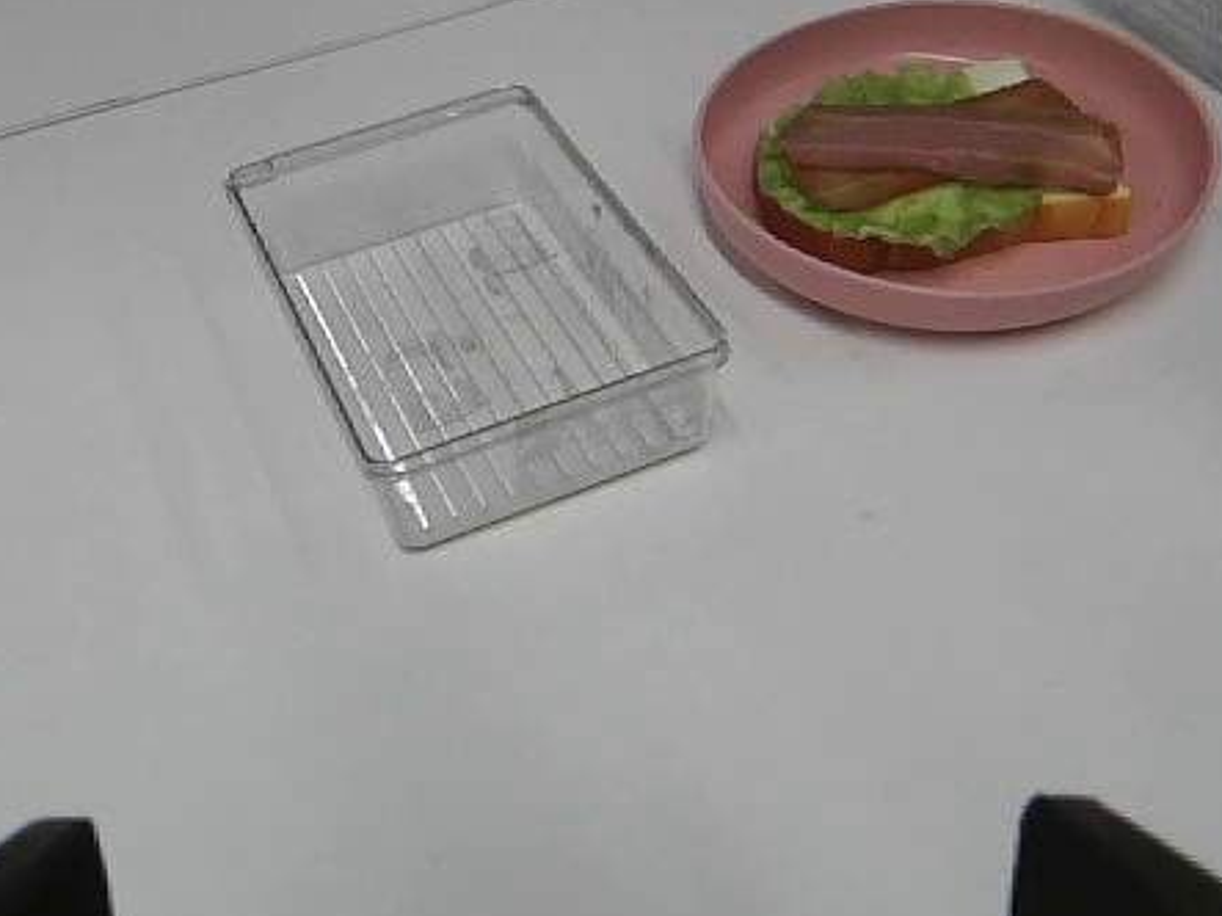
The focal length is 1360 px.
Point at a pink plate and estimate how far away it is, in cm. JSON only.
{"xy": [1057, 280], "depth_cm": 54.0}
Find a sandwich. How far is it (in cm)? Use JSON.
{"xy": [917, 164], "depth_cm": 54.9}
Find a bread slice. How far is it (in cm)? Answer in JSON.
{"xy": [1068, 216], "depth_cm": 54.8}
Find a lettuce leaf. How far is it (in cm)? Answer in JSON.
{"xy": [947, 216], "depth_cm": 53.5}
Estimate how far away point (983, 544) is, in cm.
46.2
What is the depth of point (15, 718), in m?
0.441
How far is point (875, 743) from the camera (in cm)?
41.5
